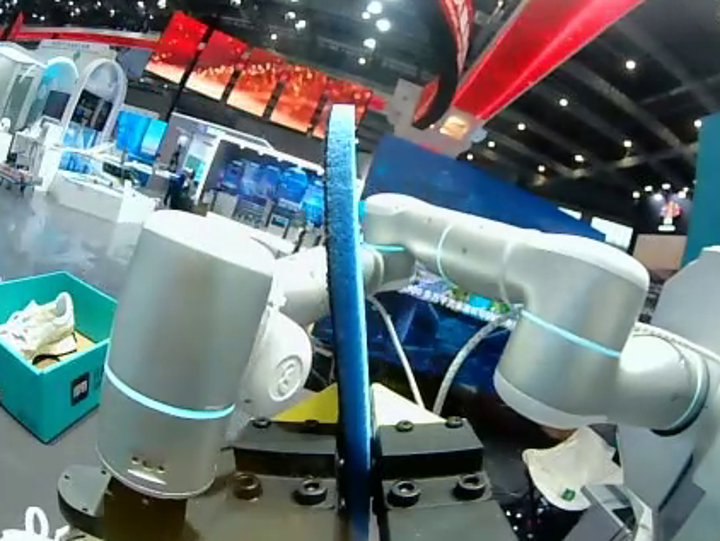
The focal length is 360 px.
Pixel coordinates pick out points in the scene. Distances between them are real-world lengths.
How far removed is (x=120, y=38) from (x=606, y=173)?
38.333 ft

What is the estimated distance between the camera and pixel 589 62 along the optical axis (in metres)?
4.358

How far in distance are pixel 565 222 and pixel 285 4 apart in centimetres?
623.2

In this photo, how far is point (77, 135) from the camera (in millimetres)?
4026

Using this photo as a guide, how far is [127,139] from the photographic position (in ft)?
17.731

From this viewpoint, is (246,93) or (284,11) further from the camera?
(246,93)

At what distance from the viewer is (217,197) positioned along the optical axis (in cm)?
691.3

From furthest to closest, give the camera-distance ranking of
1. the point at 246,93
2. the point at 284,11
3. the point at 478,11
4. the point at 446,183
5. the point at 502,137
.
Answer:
the point at 502,137
the point at 246,93
the point at 284,11
the point at 478,11
the point at 446,183

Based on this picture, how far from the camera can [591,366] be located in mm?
274

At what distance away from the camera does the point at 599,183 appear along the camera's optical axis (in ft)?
22.973

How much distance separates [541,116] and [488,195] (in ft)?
19.195

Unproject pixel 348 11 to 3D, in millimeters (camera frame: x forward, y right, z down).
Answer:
(5039, -240, -4425)

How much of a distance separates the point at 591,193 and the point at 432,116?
4.264 m

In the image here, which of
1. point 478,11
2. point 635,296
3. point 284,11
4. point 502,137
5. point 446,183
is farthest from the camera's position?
point 502,137

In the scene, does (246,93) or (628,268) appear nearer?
(628,268)

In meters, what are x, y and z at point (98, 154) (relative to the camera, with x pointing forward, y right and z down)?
(4.372, -4.146, -1.754)

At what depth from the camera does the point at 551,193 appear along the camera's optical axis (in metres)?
7.263

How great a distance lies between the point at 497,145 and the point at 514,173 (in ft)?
2.377

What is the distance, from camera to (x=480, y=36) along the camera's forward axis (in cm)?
477.5

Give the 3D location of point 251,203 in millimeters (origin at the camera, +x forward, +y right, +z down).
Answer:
(6991, -2194, -1325)

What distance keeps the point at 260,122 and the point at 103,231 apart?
157.81 inches

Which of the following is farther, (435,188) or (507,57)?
(507,57)

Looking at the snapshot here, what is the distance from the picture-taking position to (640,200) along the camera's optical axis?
21.628ft
